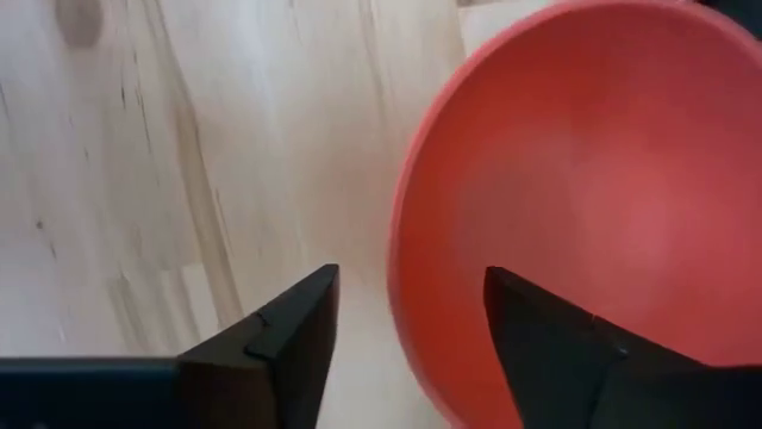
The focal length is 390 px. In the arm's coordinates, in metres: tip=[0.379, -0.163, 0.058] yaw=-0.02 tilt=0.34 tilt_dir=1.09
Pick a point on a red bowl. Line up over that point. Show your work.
Red bowl: at (580, 182)
Where the gripper would land: (381, 251)
Offset right in the picture ≈ 0.073 m
Offset up in the picture ≈ 0.030 m
Picture right, in the arm's axes = (cos(yaw), sin(yaw)) = (cos(-0.02), sin(-0.02)) = (1.000, -0.020)
Picture up, in the arm's axes = (-sin(yaw), cos(yaw)) = (0.020, 1.000)
Move = offset right × picture right + offset up × picture up = 0.073 × (1.000, -0.020) + 0.030 × (0.020, 1.000) = (0.074, 0.029) m
New position = tip + move = (0.379, -0.163) + (0.074, 0.029) = (0.453, -0.134) m
Length of the move = √(0.074² + 0.029²) = 0.079 m
Lined up to begin with (within 0.02 m)? 0.079 ≥ 0.02, so no
